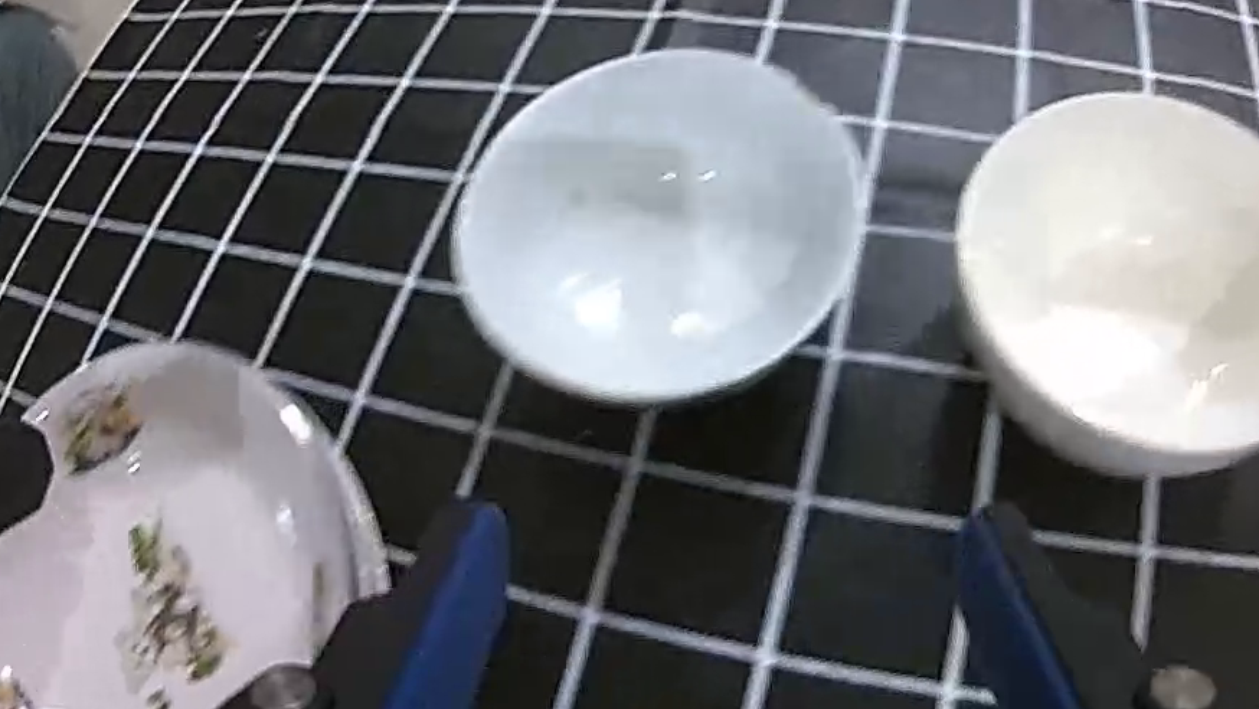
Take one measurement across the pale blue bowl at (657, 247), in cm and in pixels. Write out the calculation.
Real size: about 11.4 cm
Opposite edges: (452, 274), (864, 182)
Size in pixels = sqrt((864 - 452)^2 + (274 - 182)^2) = 422 px
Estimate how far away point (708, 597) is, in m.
0.231
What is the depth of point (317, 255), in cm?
31.0
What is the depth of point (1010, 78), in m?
0.314
